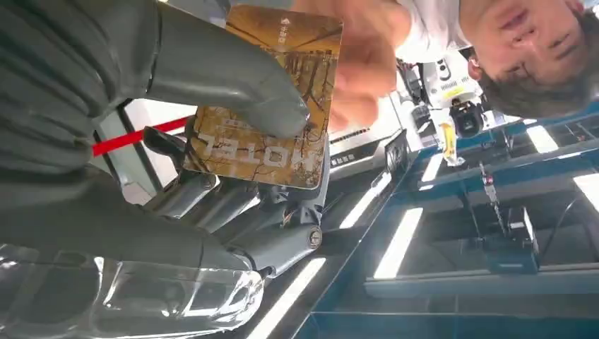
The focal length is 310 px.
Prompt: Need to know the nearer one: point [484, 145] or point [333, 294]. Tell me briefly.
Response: Point [333, 294] is closer.

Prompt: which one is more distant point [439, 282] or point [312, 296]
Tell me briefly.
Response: Point [312, 296] is more distant.

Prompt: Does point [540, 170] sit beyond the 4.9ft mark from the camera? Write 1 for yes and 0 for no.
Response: 1

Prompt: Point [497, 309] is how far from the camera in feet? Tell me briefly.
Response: I'd estimate 6.5ft.

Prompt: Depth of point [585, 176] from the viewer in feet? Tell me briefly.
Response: It's about 9.5ft away.

